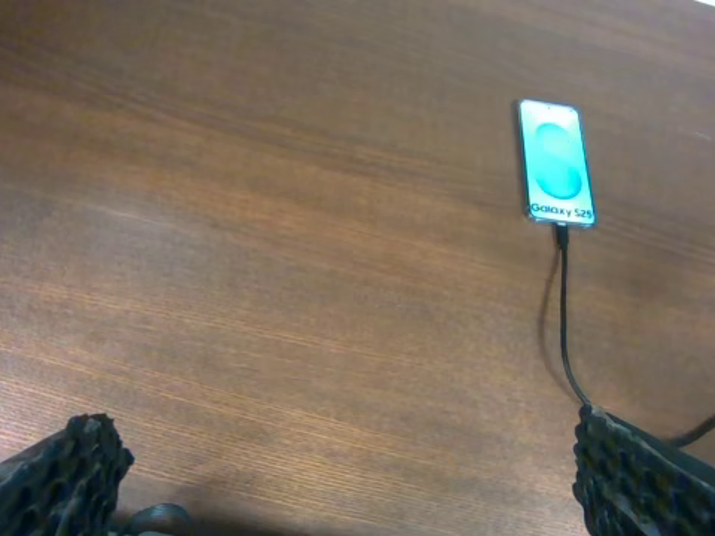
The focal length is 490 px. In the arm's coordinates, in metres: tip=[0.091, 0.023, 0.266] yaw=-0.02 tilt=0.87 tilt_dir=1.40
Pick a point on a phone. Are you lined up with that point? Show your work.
Phone: pixel (559, 198)
Spot straight below the gripper: (283, 463)
Error right in the image ~ 0.254 m
Error up in the image ~ 0.247 m
Image right, in the arm's axes = (cos(yaw), sin(yaw)) = (cos(-0.02), sin(-0.02)) = (1.000, -0.020)
Image up, in the arm's axes = (-sin(yaw), cos(yaw)) = (0.020, 1.000)
Move = error right * image right + error up * image up = 0.254 * (1.000, -0.020) + 0.247 * (0.020, 1.000) = (0.259, 0.242) m
New position = tip + move = (0.091, 0.023) + (0.259, 0.242) = (0.350, 0.265) m
Distance to move = sqrt(0.259**2 + 0.242**2) = 0.354 m
Lined up (within 0.02 m)? 0.354 >= 0.02, so no
